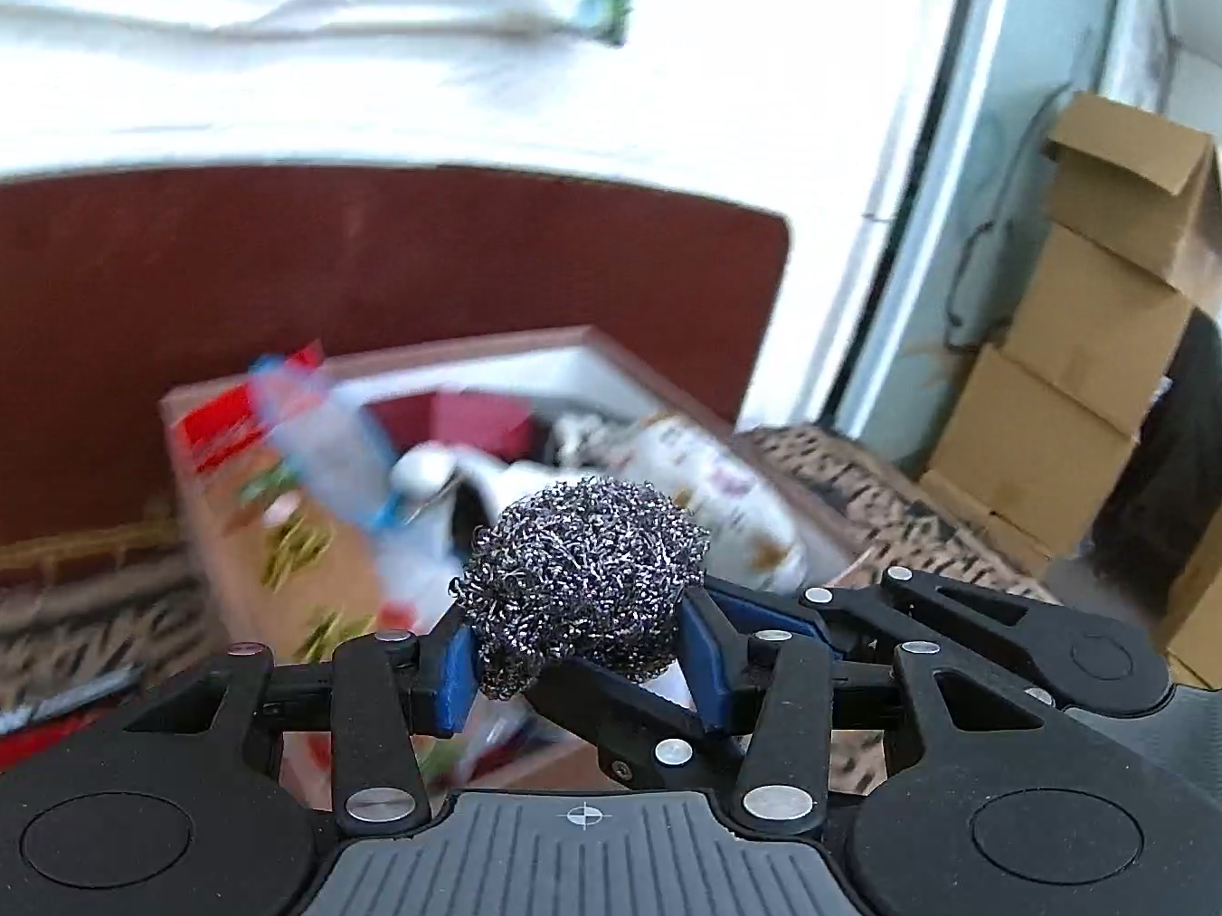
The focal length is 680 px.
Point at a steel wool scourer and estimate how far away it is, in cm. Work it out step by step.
Location: (583, 570)
Endpoints: (454, 597), (703, 569)
Apparent size = √((703 − 454)² + (597 − 569)²) = 251 px
True size ≈ 5.3 cm
Depth = focal length × true size ÷ apparent size = 680 × 5.3 ÷ 251 = 14.4 cm
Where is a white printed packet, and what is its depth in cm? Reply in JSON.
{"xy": [720, 491], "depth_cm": 32.9}
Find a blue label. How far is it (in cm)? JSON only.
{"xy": [331, 438], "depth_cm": 31.0}
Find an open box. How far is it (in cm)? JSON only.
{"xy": [598, 356], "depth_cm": 48.0}
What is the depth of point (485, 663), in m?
0.13
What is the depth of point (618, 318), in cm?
52.2
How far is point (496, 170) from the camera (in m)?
0.40
